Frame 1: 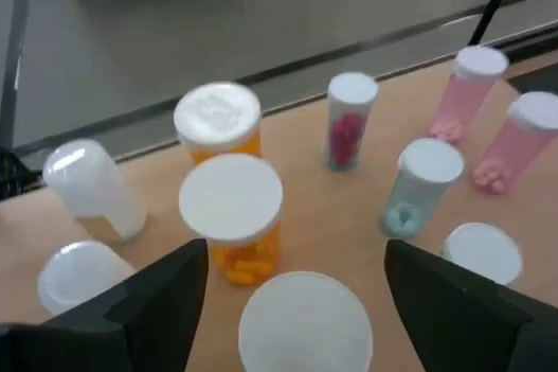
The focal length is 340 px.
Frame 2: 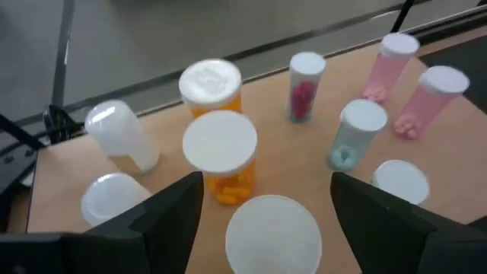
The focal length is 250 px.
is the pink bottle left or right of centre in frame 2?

Right.

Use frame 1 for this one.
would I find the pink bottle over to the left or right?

Right.

